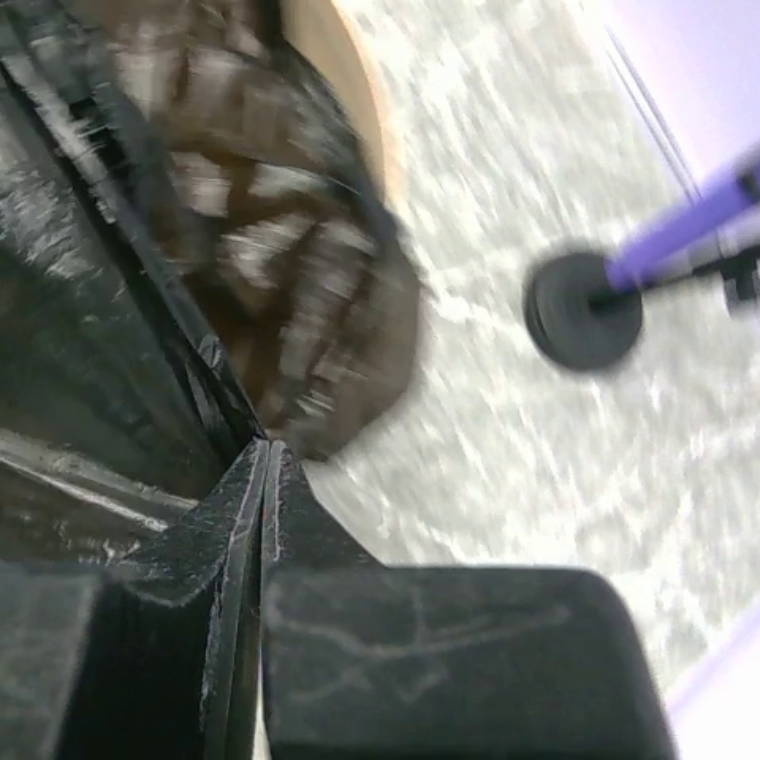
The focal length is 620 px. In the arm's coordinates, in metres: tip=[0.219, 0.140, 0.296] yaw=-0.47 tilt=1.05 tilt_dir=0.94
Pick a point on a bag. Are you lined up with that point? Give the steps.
Bag: pixel (59, 285)
Going straight down, the gripper lands at: (173, 464)
Offset right in the picture ≈ -0.054 m
Offset up in the picture ≈ 0.047 m
Picture right, in the arm's axes = (cos(yaw), sin(yaw)) = (cos(-0.47), sin(-0.47)) = (0.892, -0.453)
Picture up, in the arm's axes = (-sin(yaw), cos(yaw)) = (0.453, 0.892)
Move = offset right × picture right + offset up × picture up = -0.054 × (0.892, -0.453) + 0.047 × (0.453, 0.892) = (-0.027, 0.066) m
Goal = tip + move = (0.219, 0.140) + (-0.027, 0.066) = (0.192, 0.206) m
Length of the move = √((-0.027)² + 0.066²) = 0.071 m
Lined up (within 0.02 m)? 0.071 ≥ 0.02, so no
